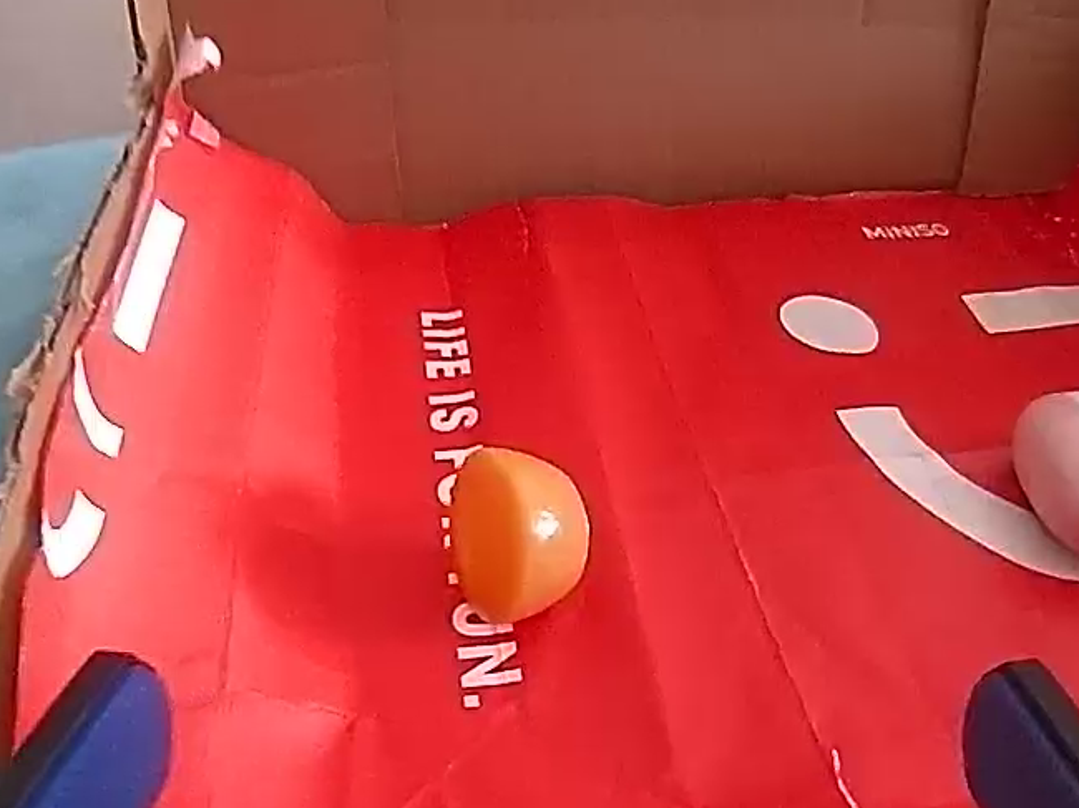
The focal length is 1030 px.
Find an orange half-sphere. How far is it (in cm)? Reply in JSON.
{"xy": [518, 516], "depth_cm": 20.8}
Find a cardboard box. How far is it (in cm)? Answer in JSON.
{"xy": [445, 24], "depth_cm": 31.0}
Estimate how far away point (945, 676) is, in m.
0.205
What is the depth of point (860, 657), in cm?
20.8
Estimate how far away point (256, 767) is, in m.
0.176
